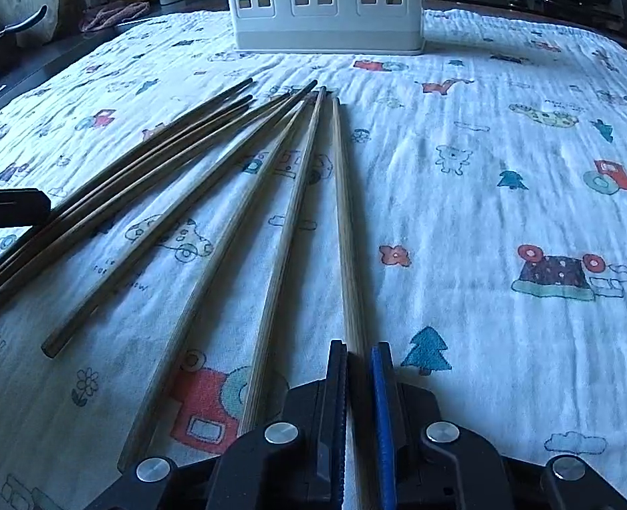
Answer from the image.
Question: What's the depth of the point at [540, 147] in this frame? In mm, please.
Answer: I'd estimate 210 millimeters.

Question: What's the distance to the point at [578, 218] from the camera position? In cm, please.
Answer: 16.6 centimeters, roughly.

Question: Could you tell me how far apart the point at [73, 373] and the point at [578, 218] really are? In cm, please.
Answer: Roughly 22.8 centimeters.

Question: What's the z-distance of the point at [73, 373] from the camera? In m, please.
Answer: 0.134 meters, roughly.

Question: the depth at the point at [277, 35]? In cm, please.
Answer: That's 35.6 centimeters.

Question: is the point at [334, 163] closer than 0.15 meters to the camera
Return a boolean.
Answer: False

